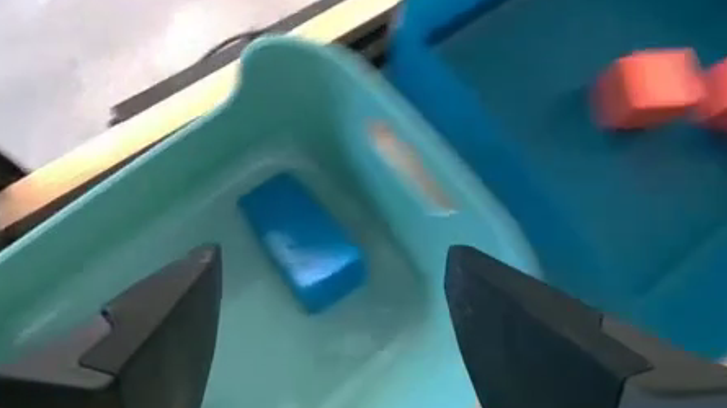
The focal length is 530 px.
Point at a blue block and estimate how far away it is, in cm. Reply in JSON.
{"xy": [316, 255], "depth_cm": 23.0}
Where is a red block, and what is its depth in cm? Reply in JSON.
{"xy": [649, 85], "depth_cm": 25.8}
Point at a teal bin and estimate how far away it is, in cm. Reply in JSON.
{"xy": [337, 392], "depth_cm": 23.0}
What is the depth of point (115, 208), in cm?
21.5
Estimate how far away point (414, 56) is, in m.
0.230
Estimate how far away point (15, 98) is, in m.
1.167
